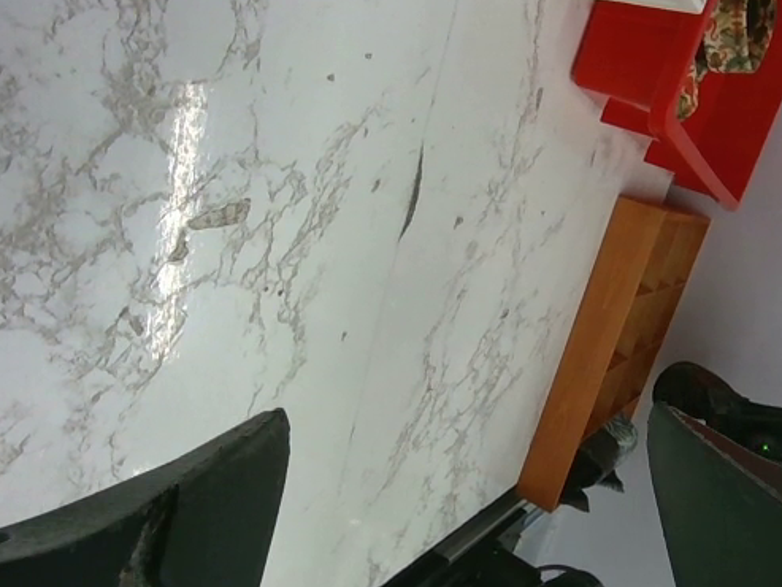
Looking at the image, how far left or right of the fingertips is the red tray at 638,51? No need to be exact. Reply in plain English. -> The left-right offset of the red tray at 638,51 with respect to the end effector is 106 millimeters right.
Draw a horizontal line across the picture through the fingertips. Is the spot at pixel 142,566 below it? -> Yes.
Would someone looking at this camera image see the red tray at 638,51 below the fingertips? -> No.
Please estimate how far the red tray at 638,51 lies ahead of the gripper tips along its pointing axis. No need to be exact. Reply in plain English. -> Projected onto the approach axis, the distance from the fingertips to the red tray at 638,51 comes to 305 millimeters.
